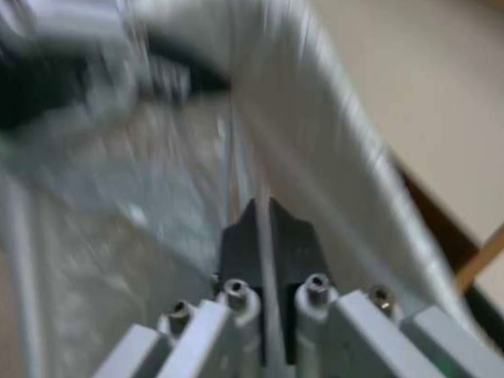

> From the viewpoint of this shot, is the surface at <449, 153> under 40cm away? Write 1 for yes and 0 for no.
1
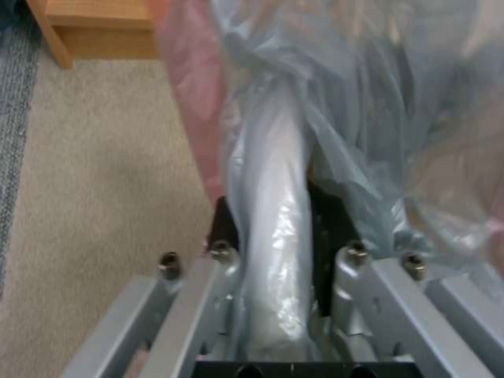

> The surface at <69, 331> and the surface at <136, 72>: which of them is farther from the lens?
I think the surface at <136, 72>.
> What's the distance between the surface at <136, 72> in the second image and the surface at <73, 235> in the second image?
Roughly 18.1cm.
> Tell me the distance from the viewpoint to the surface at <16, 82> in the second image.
The surface at <16, 82> in the second image sits about 32.8cm away.
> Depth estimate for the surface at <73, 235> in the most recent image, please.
Roughly 29.1cm.
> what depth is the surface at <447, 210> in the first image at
The depth is 35.1cm.
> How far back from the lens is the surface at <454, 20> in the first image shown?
The depth is 30.4cm.
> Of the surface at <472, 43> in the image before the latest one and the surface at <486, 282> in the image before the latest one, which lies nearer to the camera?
Should be the surface at <472, 43> in the image before the latest one.
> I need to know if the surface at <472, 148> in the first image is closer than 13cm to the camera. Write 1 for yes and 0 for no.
0
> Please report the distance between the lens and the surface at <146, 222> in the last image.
The depth is 30.7cm.
